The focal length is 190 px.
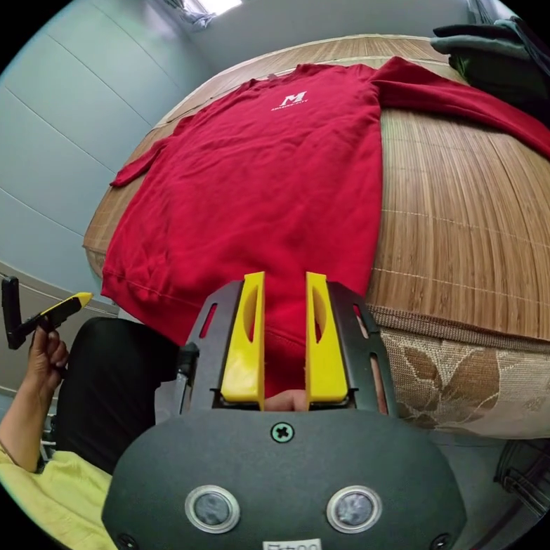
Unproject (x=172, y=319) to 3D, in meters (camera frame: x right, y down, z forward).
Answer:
(-0.146, 0.062, 0.251)

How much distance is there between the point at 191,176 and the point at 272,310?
14.03 inches

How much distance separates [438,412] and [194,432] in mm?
211

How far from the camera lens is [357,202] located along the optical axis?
19.0 cm

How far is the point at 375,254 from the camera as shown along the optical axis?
17.5 cm

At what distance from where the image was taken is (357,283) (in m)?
0.158

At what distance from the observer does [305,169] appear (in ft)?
0.794

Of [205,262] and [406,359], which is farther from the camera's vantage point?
[205,262]

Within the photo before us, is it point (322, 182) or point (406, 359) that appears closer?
point (406, 359)

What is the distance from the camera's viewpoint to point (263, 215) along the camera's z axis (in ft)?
0.783

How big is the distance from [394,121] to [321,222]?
257 millimetres

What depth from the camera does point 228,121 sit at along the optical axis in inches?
16.99

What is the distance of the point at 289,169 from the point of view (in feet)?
0.845

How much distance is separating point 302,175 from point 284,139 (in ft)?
0.390

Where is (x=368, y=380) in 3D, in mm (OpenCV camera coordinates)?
(34, 38, 60)

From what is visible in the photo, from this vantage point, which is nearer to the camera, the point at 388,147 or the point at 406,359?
the point at 406,359

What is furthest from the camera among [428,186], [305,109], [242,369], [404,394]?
[305,109]

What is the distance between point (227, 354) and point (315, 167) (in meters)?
0.246

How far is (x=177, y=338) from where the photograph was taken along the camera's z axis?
0.807 ft

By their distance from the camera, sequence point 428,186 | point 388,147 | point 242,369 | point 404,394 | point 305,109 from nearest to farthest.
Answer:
point 242,369
point 404,394
point 428,186
point 388,147
point 305,109

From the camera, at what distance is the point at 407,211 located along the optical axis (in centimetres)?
17.7

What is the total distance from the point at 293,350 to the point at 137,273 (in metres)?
0.335

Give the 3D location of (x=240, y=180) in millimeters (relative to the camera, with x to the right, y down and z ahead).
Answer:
(-57, -153, 294)
